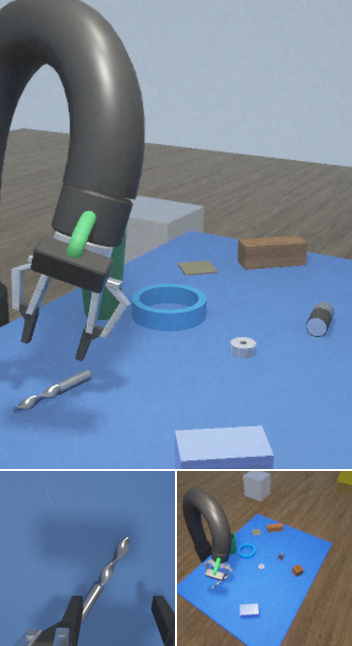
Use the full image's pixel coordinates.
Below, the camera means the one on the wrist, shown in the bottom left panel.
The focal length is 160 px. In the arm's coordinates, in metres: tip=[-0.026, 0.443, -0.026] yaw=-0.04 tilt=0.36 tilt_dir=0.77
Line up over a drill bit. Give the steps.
Drill bit: pixel (104, 577)
Spot straight below the gripper: (104, 584)
Offset right in the picture ≈ 0.001 m
Offset up in the picture ≈ 0.005 m
Picture right, in the arm's axes = (cos(yaw), sin(yaw)) = (cos(-0.04), sin(-0.04)) = (0.999, -0.040)
Picture up, in the arm's axes = (-sin(yaw), cos(yaw)) = (0.040, 0.999)
Move = offset right * picture right + offset up * picture up = 0.001 * (0.999, -0.040) + 0.005 * (0.040, 0.999) = (0.001, 0.005) m
New position = tip + move = (-0.026, 0.443) + (0.001, 0.005) = (-0.025, 0.448) m
Length of the move = sqrt(0.001^2 + 0.005^2) = 0.005 m
Already lined up (within 0.02 m)? 0.005 < 0.02, so yes
